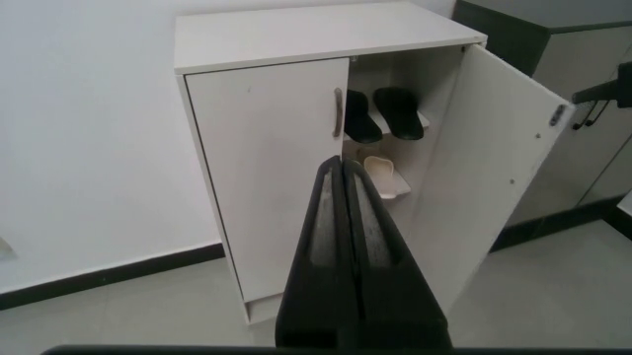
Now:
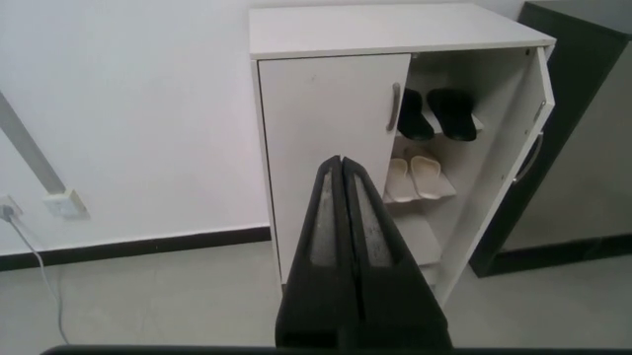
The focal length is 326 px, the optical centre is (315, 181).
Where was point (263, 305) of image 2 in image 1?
[227, 325]
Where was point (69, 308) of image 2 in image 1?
out of view
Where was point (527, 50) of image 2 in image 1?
[463, 47]
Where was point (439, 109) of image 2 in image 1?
[386, 109]
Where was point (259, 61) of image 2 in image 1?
[185, 76]
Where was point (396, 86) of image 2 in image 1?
[337, 91]
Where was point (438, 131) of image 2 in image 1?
[386, 132]
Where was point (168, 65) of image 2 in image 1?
[91, 82]
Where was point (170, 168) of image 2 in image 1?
[109, 192]
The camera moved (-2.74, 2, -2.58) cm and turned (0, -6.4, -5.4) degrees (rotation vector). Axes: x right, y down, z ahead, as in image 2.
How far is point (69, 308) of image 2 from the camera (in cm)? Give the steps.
Same point in image 1: out of view, so can't triangulate
Depth ≈ 99.2 cm
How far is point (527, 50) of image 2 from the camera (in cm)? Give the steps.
Same point in image 1: (463, 47)
Lens distortion: small
Corrected for the turn = (463, 47) rotated by (0, 6.4, 5.4) degrees = (523, 56)
Shift in y = 56 - 50 = 6 px, too small to triangulate
Depth ≈ 58.2 cm
